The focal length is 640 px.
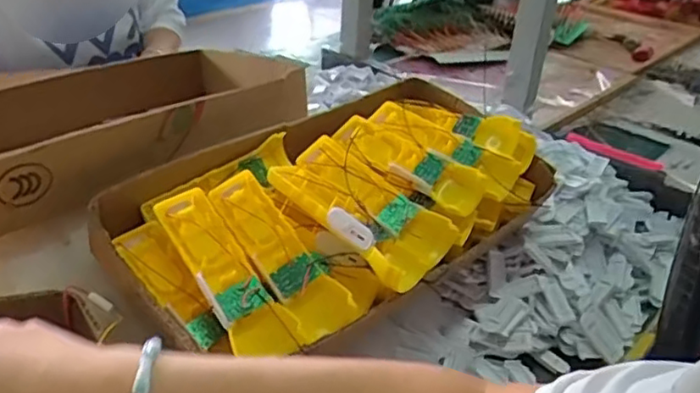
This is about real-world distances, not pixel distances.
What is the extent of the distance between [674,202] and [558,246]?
0.289 meters

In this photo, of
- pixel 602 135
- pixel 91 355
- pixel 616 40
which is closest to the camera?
pixel 91 355

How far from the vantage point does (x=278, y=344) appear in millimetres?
471

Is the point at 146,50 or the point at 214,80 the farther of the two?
the point at 146,50

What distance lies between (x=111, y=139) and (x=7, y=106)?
0.219 m

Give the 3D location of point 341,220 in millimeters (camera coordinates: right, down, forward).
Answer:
(-7, 21, 545)

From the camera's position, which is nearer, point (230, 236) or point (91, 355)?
point (91, 355)

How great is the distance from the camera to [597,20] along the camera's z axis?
2132 millimetres

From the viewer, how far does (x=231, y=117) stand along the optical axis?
2.417 feet

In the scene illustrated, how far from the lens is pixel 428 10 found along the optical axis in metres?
1.542

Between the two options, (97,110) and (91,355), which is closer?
(91,355)

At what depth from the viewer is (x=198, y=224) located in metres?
0.509

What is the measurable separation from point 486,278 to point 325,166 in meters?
0.226

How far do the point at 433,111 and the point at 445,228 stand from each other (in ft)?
0.619

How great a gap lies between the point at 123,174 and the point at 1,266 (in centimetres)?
13.5

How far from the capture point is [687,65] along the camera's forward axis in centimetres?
174.5

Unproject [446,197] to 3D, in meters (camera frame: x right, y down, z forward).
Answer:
(0.092, 0.001, 0.608)

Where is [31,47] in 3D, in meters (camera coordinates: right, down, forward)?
(-0.577, -0.271, 1.157)

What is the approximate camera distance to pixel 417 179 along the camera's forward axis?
0.623m

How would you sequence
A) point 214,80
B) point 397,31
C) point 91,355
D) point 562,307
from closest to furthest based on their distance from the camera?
point 91,355, point 562,307, point 214,80, point 397,31

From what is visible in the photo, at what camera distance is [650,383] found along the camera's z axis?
316mm

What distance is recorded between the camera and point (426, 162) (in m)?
0.635

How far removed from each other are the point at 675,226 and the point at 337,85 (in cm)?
58.3
